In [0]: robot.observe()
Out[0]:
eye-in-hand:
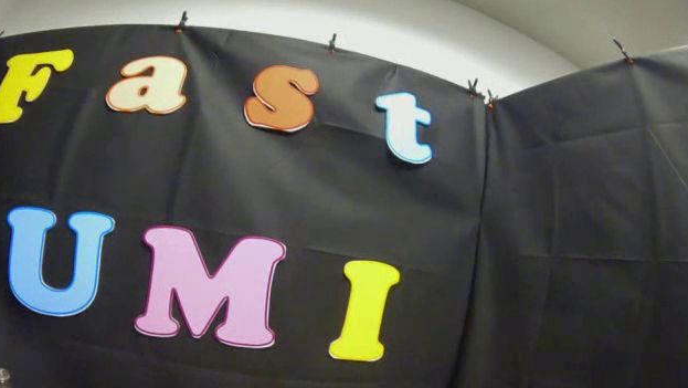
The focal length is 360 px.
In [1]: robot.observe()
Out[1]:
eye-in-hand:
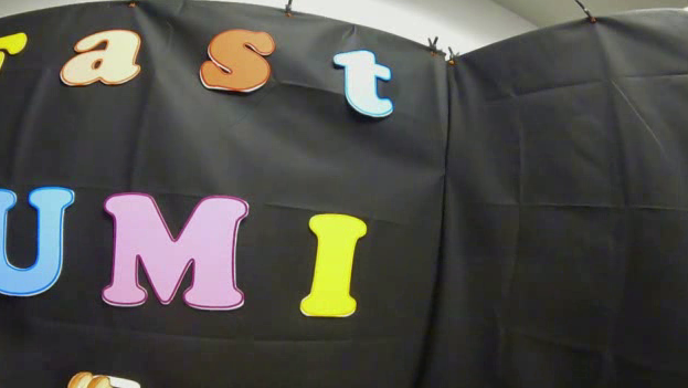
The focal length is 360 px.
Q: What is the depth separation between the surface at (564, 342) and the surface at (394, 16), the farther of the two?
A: 563 mm
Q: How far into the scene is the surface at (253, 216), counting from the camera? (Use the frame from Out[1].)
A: 852 mm
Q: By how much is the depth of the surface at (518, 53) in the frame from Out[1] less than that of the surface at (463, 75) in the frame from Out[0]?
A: 349 mm
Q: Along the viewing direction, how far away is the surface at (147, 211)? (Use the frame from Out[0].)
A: 784 mm
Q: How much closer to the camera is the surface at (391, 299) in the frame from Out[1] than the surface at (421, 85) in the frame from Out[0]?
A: 179 mm
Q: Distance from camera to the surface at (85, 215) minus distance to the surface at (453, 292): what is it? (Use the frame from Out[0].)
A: -252 mm
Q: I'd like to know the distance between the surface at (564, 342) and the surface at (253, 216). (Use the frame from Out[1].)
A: 839 mm
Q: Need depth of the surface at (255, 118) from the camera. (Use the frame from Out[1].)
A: 886 mm
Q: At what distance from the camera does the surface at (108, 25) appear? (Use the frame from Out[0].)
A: 836 mm
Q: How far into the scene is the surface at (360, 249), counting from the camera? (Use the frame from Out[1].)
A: 943 mm
